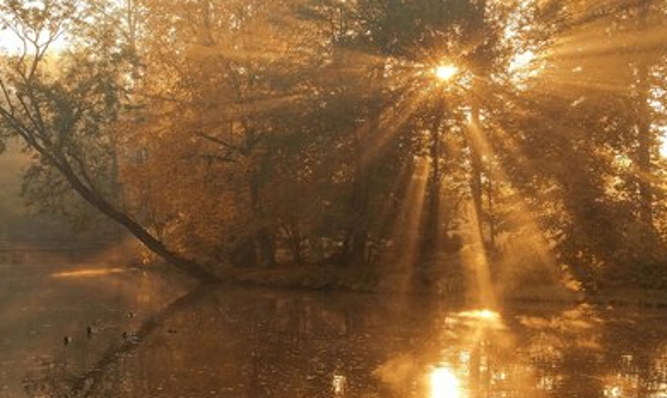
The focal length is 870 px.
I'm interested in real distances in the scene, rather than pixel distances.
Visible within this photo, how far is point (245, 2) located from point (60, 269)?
1834cm

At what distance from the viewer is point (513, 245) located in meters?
32.8

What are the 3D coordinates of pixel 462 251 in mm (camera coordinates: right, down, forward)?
(5139, 2121, 35029)

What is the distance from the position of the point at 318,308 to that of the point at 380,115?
873cm

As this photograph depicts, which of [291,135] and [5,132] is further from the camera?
[5,132]

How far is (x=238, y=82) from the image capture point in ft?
114

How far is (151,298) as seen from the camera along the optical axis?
30.3m

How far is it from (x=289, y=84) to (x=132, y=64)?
36.9ft

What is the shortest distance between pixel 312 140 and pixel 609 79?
11.3m

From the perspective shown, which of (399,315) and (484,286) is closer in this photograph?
(399,315)

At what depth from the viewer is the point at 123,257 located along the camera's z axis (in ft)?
168

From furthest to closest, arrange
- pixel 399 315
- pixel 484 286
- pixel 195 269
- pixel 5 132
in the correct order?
1. pixel 5 132
2. pixel 195 269
3. pixel 484 286
4. pixel 399 315

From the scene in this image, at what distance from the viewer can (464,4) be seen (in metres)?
30.5

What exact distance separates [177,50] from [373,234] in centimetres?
1205

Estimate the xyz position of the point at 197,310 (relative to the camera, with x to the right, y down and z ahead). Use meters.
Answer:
(-4.14, 3.39, 26.11)

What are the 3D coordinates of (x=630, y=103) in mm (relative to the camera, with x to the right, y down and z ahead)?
(10628, -3441, 31919)

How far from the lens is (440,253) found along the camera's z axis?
1357 inches

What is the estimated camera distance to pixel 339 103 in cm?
3107

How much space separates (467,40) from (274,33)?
819 centimetres

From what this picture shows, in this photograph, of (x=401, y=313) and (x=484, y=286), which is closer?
(x=401, y=313)

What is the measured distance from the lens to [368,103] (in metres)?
31.3

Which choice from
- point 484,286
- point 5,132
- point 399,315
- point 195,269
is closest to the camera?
point 399,315

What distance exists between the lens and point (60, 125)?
3895 centimetres
